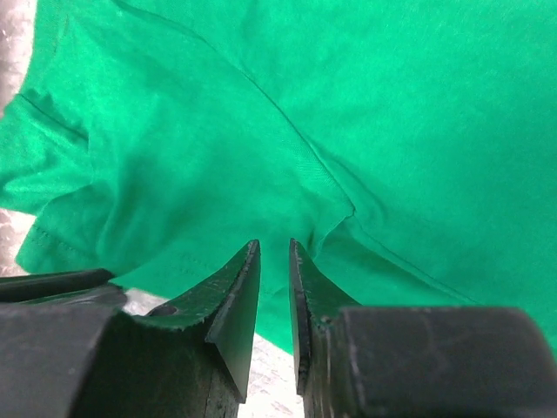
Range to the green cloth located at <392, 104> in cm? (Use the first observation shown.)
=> It's roughly 15.5 centimetres from the lens.
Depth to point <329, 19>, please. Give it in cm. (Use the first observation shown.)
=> It's 15.1 centimetres away.
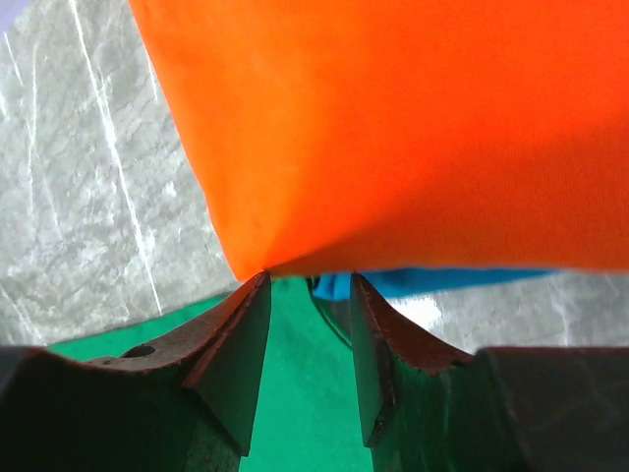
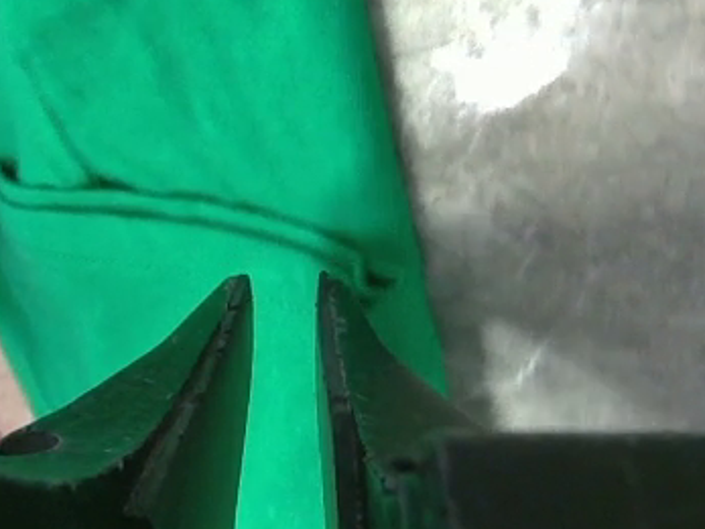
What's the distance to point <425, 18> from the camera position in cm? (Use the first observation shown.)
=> 14.0 centimetres, roughly.
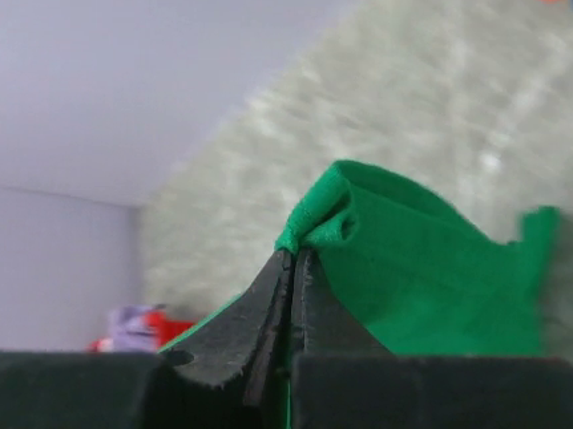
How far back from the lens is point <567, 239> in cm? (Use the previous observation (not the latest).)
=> Approximately 12.3 centimetres.
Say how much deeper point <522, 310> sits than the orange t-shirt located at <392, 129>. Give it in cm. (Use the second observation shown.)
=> Point <522, 310> is 4.4 centimetres farther back.
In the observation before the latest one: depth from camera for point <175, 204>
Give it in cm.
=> Somewhere near 18.0 centimetres.
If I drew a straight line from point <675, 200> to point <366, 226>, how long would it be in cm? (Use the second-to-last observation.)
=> They're about 5.6 centimetres apart.
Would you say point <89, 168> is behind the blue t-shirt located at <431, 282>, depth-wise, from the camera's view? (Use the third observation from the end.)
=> Yes
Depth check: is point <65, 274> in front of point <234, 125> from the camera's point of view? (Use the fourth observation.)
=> No
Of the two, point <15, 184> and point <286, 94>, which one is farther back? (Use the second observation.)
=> Point <15, 184> is further.
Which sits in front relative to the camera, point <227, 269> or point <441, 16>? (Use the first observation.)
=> Looks like point <227, 269>.
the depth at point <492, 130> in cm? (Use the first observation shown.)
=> Its depth is about 14.4 centimetres.
